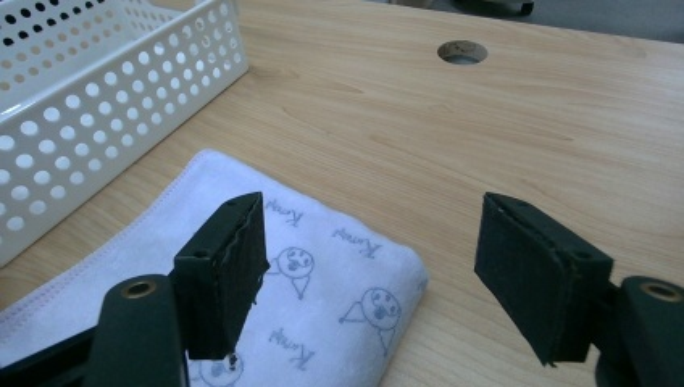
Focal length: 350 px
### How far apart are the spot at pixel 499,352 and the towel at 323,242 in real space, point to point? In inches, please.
4.1 inches.

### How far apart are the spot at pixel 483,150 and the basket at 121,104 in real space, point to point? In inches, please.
10.7 inches.

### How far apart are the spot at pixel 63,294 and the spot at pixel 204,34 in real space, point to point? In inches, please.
8.7 inches.

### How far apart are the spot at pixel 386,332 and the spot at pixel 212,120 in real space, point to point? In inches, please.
9.7 inches.

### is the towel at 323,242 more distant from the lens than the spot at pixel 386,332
Yes.

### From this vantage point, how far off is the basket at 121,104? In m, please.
0.258 meters.

